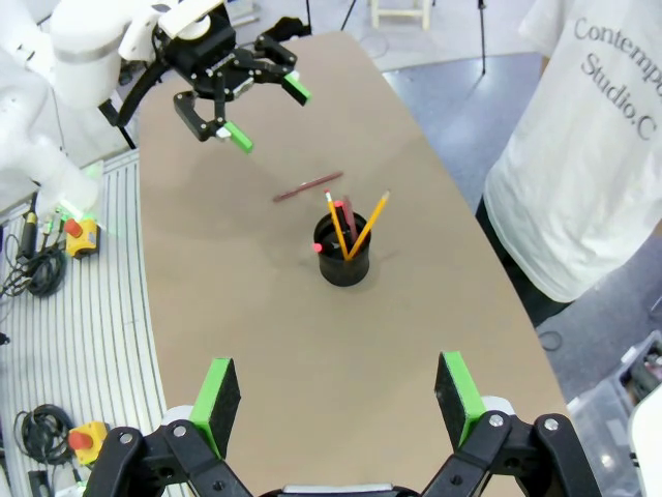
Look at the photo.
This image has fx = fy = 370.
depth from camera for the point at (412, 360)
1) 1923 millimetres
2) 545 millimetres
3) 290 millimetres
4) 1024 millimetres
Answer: 2
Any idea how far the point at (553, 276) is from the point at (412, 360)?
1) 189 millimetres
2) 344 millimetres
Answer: 2
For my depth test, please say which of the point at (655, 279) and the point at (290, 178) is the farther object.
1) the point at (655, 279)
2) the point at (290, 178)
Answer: 1
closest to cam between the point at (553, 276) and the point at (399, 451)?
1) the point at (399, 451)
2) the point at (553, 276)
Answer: 1
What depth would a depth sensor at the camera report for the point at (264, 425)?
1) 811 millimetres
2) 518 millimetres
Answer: 2
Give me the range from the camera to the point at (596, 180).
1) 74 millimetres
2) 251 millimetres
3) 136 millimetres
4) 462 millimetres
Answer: 4
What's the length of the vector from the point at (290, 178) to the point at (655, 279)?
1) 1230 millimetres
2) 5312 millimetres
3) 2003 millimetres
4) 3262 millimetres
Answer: 3
